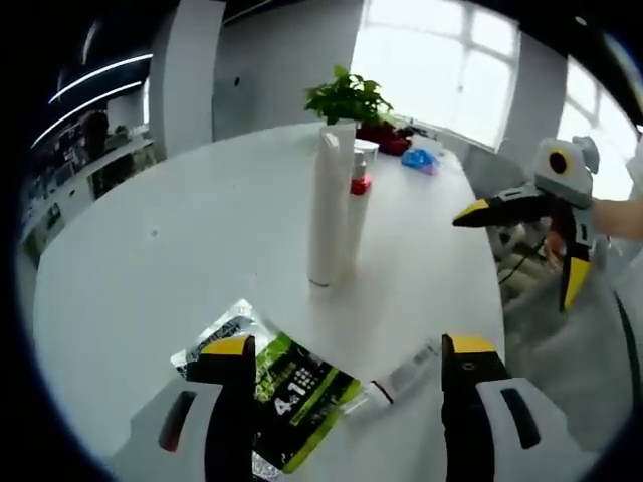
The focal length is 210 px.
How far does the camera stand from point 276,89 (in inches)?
79.51

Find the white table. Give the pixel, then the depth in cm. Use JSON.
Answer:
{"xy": [181, 231], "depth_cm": 30.0}

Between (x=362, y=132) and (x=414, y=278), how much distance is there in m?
0.86

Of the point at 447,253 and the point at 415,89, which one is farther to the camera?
the point at 415,89

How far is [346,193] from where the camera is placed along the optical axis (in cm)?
17.1

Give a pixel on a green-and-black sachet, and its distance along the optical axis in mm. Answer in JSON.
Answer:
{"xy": [295, 391], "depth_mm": 157}

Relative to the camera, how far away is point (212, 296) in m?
0.22

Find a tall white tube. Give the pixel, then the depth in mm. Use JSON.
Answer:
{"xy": [326, 212], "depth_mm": 163}

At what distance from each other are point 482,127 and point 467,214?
88.68 inches

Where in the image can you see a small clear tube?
[406,372]

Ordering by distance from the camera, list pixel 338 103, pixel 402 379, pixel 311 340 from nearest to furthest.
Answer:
pixel 402 379 < pixel 311 340 < pixel 338 103

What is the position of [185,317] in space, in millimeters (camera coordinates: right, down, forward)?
(-184, 82, 189)

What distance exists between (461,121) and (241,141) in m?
2.04

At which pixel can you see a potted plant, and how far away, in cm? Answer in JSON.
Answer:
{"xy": [347, 98], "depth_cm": 74.0}

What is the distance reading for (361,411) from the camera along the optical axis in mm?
152

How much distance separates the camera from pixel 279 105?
2.15 meters

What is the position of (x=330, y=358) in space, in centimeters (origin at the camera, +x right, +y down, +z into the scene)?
(-1.2, 11.1, 19.1)

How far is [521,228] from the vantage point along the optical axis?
3.029 feet

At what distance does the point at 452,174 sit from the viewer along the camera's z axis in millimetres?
832

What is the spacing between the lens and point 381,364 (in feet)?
0.63

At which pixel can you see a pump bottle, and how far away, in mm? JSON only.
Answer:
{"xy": [360, 197], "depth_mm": 210}

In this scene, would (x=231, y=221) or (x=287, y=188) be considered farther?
(x=287, y=188)

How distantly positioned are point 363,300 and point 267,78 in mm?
2954
